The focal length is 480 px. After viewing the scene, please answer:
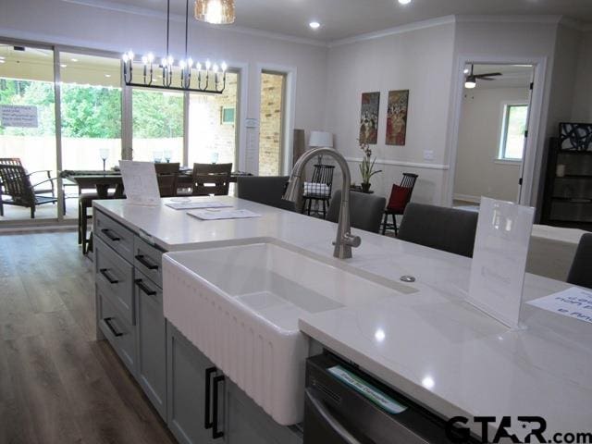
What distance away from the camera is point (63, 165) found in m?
6.10

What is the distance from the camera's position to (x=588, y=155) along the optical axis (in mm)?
5867

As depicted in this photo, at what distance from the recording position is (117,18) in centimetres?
599

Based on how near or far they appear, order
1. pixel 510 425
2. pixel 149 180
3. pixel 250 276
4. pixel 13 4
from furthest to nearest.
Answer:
1. pixel 13 4
2. pixel 149 180
3. pixel 250 276
4. pixel 510 425

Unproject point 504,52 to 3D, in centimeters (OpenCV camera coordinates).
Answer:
(249, -202, 571)

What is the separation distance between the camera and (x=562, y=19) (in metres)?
5.61

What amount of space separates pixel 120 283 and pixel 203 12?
2017mm

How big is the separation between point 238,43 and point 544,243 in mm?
5501

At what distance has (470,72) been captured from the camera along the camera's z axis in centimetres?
802

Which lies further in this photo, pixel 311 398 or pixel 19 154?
pixel 19 154

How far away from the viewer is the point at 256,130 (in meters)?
7.24

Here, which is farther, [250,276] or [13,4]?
[13,4]

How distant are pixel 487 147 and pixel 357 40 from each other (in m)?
4.34

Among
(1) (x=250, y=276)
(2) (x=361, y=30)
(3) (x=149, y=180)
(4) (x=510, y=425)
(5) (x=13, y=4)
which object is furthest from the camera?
(2) (x=361, y=30)

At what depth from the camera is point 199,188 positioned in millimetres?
5422

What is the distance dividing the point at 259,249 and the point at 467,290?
93cm

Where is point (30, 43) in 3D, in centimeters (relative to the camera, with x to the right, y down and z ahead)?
(-313, -210, 566)

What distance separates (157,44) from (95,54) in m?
0.78

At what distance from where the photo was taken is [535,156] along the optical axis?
592cm

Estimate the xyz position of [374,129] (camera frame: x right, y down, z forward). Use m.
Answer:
(1.13, -1.35, 6.96)

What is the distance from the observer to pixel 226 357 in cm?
130

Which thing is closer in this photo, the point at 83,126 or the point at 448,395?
the point at 448,395

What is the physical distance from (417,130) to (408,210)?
4.34 metres
